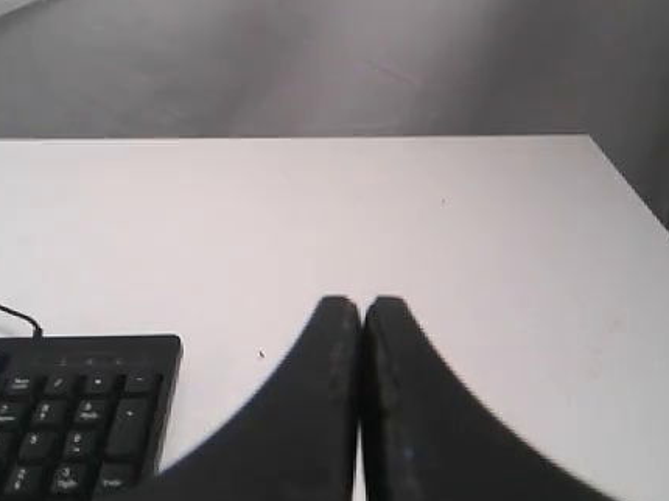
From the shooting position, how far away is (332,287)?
504mm

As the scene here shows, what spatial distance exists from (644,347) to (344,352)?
16.01 inches

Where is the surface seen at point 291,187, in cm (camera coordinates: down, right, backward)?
(-5.1, -3.4, -61.5)

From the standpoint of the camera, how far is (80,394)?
1.287ft

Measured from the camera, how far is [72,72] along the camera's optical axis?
0.865 metres

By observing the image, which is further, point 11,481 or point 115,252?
point 115,252

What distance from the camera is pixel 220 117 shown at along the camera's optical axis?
91.2cm

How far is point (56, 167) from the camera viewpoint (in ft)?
2.093

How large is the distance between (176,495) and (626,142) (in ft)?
3.225

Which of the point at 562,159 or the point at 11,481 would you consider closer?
the point at 11,481

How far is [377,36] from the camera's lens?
861 millimetres

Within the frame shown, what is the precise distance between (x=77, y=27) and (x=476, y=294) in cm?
57.3

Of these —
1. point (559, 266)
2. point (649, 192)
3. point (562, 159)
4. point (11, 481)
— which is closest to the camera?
point (11, 481)

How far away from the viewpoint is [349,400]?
0.089 m

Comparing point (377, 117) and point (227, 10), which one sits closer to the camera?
point (227, 10)

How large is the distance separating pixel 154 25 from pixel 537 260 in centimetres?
52.6

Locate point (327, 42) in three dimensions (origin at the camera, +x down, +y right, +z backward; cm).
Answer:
(-23.8, -0.8, -86.2)

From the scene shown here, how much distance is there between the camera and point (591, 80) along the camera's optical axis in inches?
35.66

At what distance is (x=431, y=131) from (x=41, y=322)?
58.0cm

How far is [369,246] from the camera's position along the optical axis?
544mm

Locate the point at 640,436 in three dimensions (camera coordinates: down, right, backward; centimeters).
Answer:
(9.4, 15.6, -40.2)

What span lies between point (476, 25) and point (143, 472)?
0.663 metres

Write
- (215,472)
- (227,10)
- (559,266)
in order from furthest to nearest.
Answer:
(227,10)
(559,266)
(215,472)
